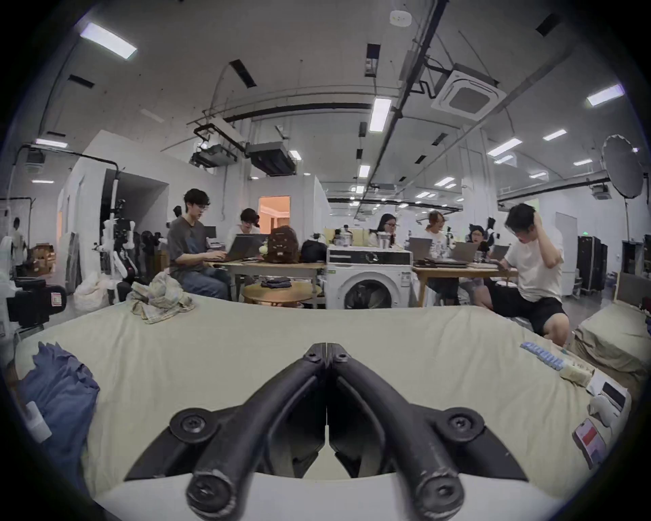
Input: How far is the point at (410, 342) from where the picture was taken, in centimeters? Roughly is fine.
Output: The depth is 56 cm.
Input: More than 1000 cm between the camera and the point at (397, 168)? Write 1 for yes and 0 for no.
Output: 0
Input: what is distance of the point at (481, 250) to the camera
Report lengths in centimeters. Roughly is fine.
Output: I'd say 170 cm.
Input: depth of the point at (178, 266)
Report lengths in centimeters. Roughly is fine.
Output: The camera is 133 cm from the point at (178, 266).
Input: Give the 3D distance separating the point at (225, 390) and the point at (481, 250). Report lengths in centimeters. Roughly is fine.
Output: About 242 cm, straight-line.
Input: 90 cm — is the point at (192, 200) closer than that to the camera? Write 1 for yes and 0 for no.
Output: 0
